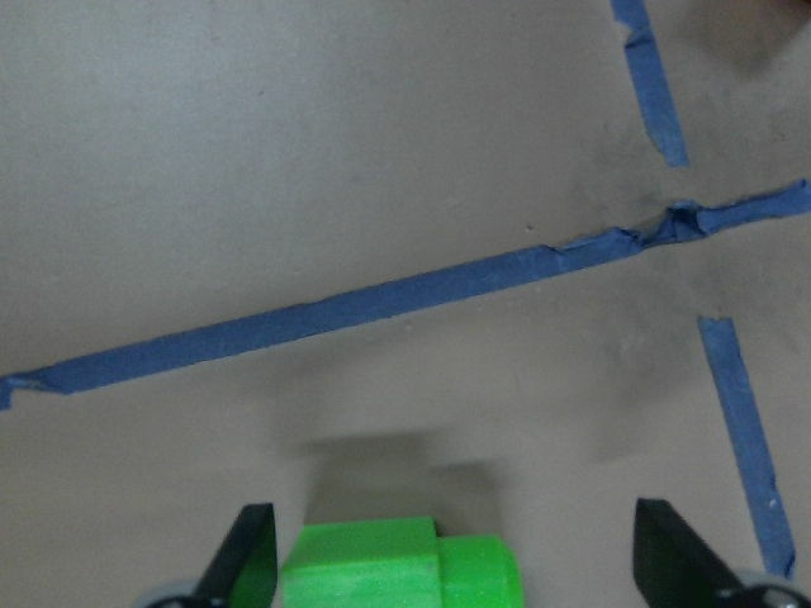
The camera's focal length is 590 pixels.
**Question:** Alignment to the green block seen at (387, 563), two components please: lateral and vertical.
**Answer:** Left 0.017 meters and down 0.001 meters

